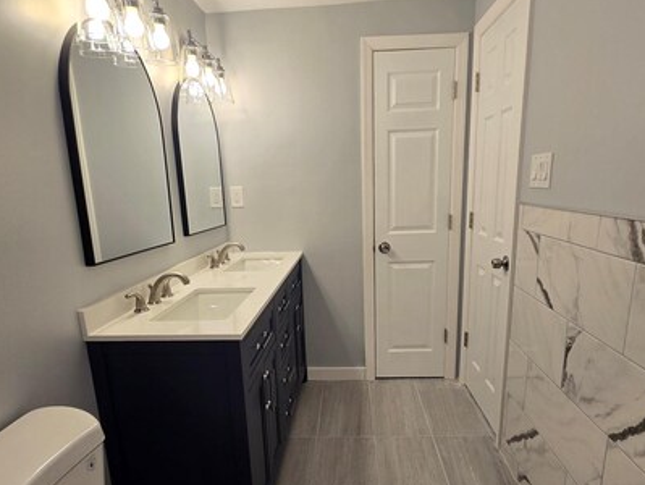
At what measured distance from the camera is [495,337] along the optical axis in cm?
209

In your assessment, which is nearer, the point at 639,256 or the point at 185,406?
the point at 639,256

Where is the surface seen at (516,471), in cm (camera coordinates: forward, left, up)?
(176, -88, -104)

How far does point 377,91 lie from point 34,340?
7.26 feet

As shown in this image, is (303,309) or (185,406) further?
(303,309)

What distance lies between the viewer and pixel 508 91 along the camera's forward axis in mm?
2007

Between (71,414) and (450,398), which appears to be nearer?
(71,414)

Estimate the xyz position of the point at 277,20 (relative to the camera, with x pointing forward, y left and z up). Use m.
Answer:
(2.68, 0.26, 1.27)

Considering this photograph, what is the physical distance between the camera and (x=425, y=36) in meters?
2.57

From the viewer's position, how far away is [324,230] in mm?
2764

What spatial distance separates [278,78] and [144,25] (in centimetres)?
125

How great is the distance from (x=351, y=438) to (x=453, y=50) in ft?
7.44

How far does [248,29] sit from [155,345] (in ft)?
6.84

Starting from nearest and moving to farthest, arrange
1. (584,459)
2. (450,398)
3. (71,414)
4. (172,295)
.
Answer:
1. (71,414)
2. (584,459)
3. (172,295)
4. (450,398)

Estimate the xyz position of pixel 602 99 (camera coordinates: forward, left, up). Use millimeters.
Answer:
(1258, -803, 397)

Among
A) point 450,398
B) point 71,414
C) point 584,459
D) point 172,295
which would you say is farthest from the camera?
point 450,398

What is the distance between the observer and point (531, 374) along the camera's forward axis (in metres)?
1.65

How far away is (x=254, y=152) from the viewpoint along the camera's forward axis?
2.76 metres

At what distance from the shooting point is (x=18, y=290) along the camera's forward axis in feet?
3.52

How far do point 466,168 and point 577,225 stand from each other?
1.33m

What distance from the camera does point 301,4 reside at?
2.63m

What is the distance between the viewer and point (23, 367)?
1.06m

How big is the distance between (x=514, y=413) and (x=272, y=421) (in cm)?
110
